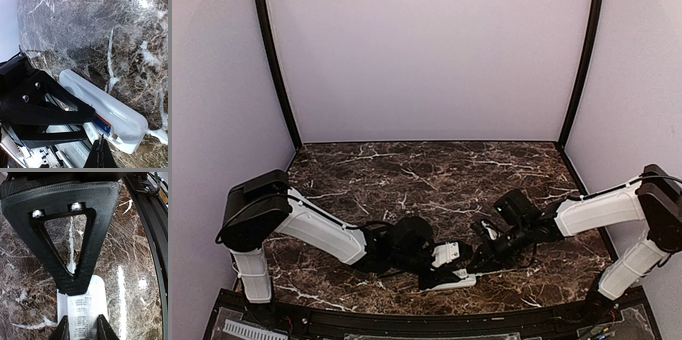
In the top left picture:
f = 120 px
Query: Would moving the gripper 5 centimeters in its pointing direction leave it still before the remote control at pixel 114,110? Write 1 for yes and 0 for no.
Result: 0
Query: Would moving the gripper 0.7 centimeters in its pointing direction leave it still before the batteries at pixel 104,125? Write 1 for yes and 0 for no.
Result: 1
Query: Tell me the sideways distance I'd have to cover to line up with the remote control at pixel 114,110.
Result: The left-right offset of the remote control at pixel 114,110 with respect to the end effector is 0.012 meters right.
